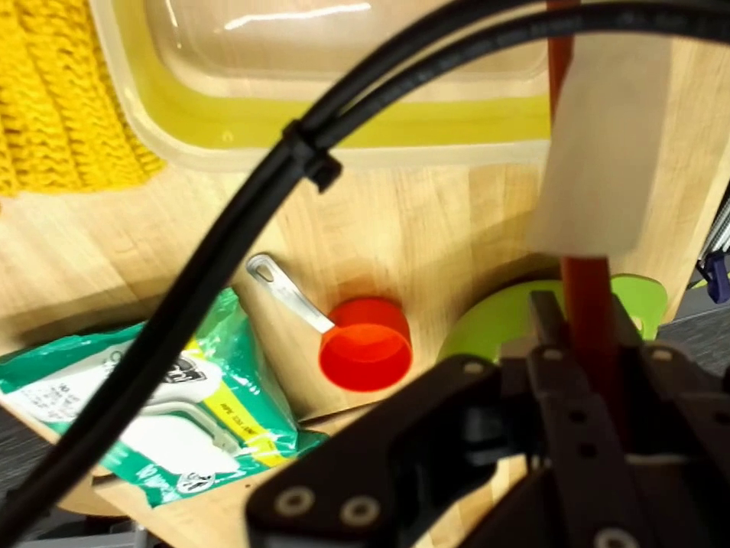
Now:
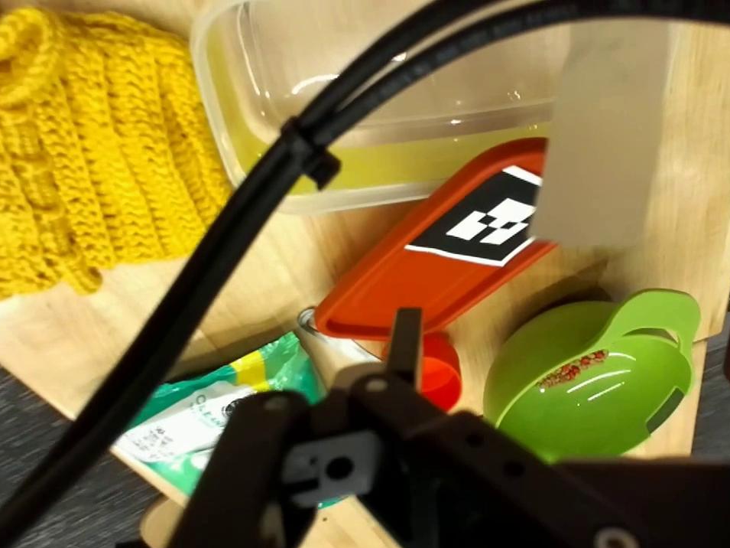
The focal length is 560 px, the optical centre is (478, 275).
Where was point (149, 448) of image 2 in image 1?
[49, 407]
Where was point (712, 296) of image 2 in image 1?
[672, 284]
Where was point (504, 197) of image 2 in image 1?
moved
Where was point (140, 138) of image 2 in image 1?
[54, 38]
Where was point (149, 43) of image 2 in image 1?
out of view
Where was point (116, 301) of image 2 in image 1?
[17, 235]
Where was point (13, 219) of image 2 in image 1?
out of view
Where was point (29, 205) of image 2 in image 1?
out of view
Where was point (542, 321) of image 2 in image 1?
[505, 297]
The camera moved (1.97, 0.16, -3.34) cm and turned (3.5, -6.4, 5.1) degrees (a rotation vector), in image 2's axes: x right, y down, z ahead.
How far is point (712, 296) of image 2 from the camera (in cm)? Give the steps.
Match in image 1: (672, 284)
Lens distortion: small
Without the rotation = (672, 284) rotated by (-3.5, 6.4, -5.1) degrees = (747, 298)
Shift in x = 747 - 712 = 35 px
Pixels from centre = 747 - 478 = 269 px
Depth = (focal length × move right - pixels from centre × move ahead) / shift = (560 × 1.97 - 269 × (-3.34)) / 35 = (1103.2 - (-898.46)) / 35 = 2001.66 / 35 = 57.2 cm
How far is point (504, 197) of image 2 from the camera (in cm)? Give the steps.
Match in image 1: it moved, so can't triangulate
Depth ≈ 33.5 cm
